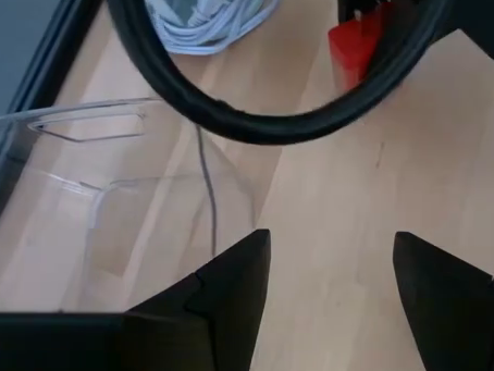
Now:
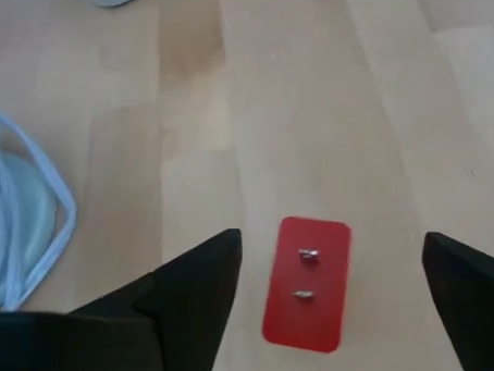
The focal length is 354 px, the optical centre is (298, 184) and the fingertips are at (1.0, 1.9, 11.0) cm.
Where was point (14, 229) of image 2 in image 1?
out of view
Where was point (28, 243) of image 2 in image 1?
[249, 6]
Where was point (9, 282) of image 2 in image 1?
[233, 25]
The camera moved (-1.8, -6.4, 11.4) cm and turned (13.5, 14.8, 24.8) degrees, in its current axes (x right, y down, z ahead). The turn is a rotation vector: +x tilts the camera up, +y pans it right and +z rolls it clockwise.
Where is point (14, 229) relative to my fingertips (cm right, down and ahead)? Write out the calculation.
Match in image 1: out of view, so can't triangulate
Estimated depth ≈ 18.2 cm
Right of the camera ≈ -14.8 cm
Down from the camera ≈ 2.3 cm
From the fingertips = (right, down, depth) - fingertips = (-14.8, 2.3, 18.2) - (1.0, 1.9, 11.0) = (-15.8, 0.4, 7.2) cm
Between the fingers? no
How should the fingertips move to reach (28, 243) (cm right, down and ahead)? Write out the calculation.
Match in image 1: (249, 6)
Lens distortion: small
Corrected for the turn = (249, 6) rotated by (-13.5, -14.8, -24.8) degrees = (104, 144)
Parallax in y = 144 - 243 = -99 px
Pixels from centre = 144 - 184 = -40 px
Depth = (focal length × move down - pixels from centre × move ahead) / parallax = (354 × (-6.4) - (-40) × 11.4) / (-99) = (-2265.6 - (-456)) / (-99) = -1809.6 / (-99) = 18.3 cm
Right of the camera ≈ -14.1 cm
Down from the camera ≈ 3.1 cm
From the fingertips = (right, down, depth) - fingertips = (-14.1, 3.1, 18.3) - (1.0, 1.9, 11.0) = (-15.1, 1.2, 7.3) cm
Between the fingers? no
